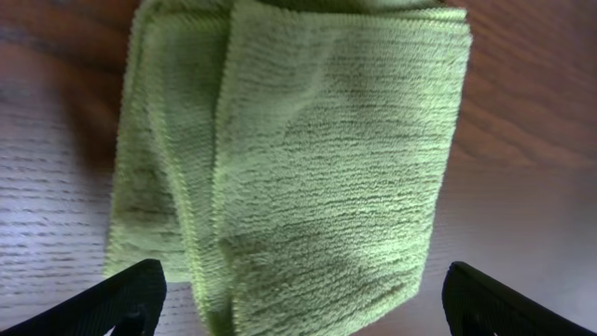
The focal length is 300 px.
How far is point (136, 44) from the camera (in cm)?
10.2
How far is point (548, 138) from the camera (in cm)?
27.9
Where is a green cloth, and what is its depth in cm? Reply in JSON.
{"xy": [291, 105], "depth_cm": 12.1}
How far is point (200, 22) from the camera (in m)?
0.10
